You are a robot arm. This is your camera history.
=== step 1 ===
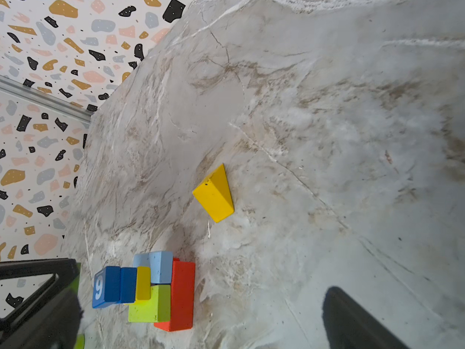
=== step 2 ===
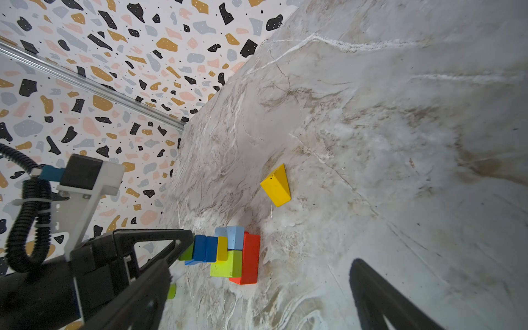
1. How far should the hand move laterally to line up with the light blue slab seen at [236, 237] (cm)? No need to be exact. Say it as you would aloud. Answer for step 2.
Three centimetres left
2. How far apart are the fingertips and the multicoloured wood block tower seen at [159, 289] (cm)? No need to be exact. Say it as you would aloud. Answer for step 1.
Seventeen centimetres
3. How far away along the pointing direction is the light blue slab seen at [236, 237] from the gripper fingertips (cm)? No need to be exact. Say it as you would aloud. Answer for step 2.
Twelve centimetres
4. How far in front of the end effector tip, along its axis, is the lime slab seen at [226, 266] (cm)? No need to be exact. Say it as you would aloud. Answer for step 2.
Ten centimetres
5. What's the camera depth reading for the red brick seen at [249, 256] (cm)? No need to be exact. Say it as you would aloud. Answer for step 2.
Twenty-six centimetres
